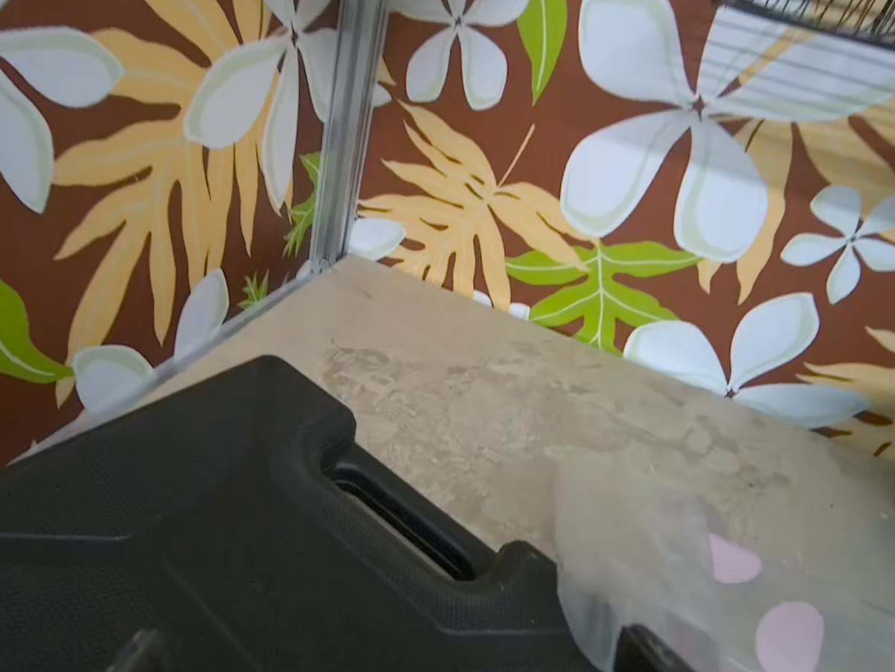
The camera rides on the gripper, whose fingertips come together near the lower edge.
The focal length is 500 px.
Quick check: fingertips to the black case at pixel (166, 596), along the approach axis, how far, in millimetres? roughly 50 mm
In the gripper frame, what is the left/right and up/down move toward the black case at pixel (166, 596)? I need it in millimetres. 74 mm left; 44 mm down
